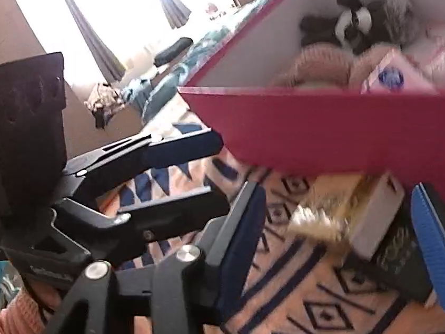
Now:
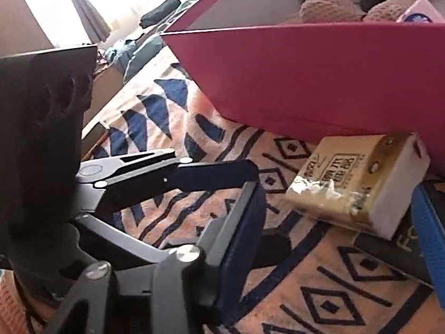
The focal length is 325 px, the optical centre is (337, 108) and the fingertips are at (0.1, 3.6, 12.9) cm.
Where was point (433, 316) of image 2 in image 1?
[410, 321]
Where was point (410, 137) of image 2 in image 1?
[383, 176]
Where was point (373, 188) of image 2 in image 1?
[353, 219]
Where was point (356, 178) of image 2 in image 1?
[341, 211]
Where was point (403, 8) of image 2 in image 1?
[379, 60]
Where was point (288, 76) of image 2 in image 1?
[284, 130]
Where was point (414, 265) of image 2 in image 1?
[392, 280]
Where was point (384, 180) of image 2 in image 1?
[362, 213]
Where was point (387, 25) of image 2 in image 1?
[358, 92]
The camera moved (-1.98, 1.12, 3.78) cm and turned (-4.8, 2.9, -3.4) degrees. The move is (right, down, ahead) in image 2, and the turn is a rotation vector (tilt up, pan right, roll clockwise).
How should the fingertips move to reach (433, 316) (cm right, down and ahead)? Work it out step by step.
Same point in image 1: (410, 321)
Lens distortion: too large to triangulate
Estimated depth ≈ 12.9 cm
Right of the camera ≈ 4.7 cm
Down from the camera ≈ 10.1 cm
From the fingertips = (right, down, depth) − fingertips = (4.7, 10.1, 12.9) − (0.1, 3.6, 12.9) = (4.6, 6.5, 0.0) cm
Between the fingers? no
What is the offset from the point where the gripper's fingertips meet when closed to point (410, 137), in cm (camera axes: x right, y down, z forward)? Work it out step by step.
Same point in image 1: (383, 176)
Lens distortion: small
Corrected for the turn = (383, 176) rotated by (4.8, -2.9, 3.4) degrees = (363, 150)
Disparity in x = 363 − 410 = -47 px
Pixels from centre = 363 − 337 = 26 px
Depth = (focal length × move right − pixels from centre × move ahead) / disparity = (325 × (-1.98) − 26 × 3.78) / (-47) = (-643.5 − 98.28) / (-47) = -741.78 / (-47) = 15.8 cm
Right of the camera = (x − centre x) × depth / focal length = (410 − 337) × 15.8 / 325 = 3.5 cm
Down from the camera = (y − centre y) × depth / focal length = (137 − 108) × 15.8 / 325 = 1.4 cm
From the fingertips = (right, down, depth) − fingertips = (3.5, 1.4, 15.8) − (0.1, 3.6, 12.9) = (3.4, -2.2, 2.9) cm
Between the fingers? no
